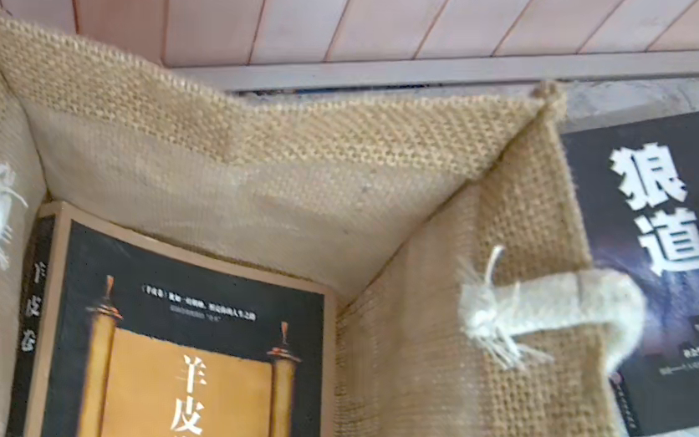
Q: Estimate the camera's range to point (58, 372).
(1) 0.187 meters
(2) 0.123 meters
A: 1
Q: Estimate the camera's range to point (318, 154).
(1) 0.137 meters
(2) 0.069 meters
(3) 0.097 meters
(4) 0.194 meters
A: 4
Q: Estimate the camera's range to point (670, 297).
(1) 0.472 meters
(2) 0.215 meters
A: 1
Q: Estimate the camera's range to point (184, 123).
(1) 0.104 meters
(2) 0.326 meters
(3) 0.184 meters
A: 3
